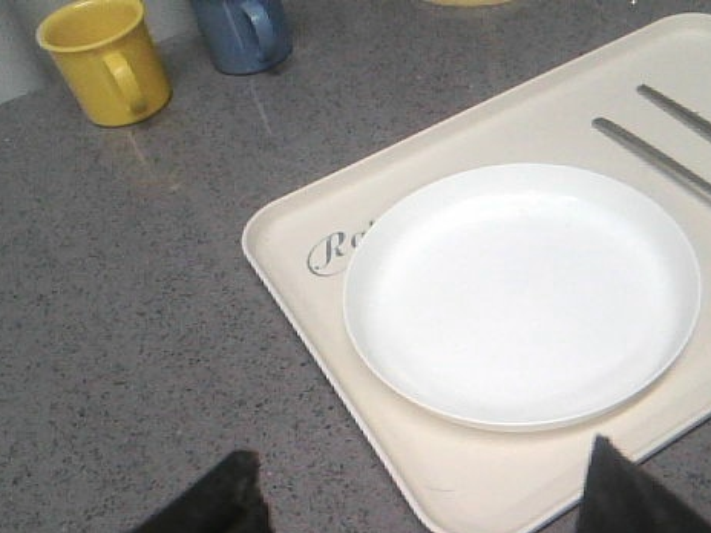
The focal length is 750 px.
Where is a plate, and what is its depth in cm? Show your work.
Pixel: (520, 297)
Endpoints: (344, 297), (699, 297)
Apparent size = 699 − 344 = 355 px
Real size ≈ 18.2 cm
Depth = focal length × real size / apparent size = 750 × 18.2 / 355 = 38.5 cm
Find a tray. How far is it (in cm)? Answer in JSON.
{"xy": [480, 486], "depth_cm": 34.0}
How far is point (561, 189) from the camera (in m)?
0.444
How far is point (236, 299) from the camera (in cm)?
43.5
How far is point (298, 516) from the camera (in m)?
0.342
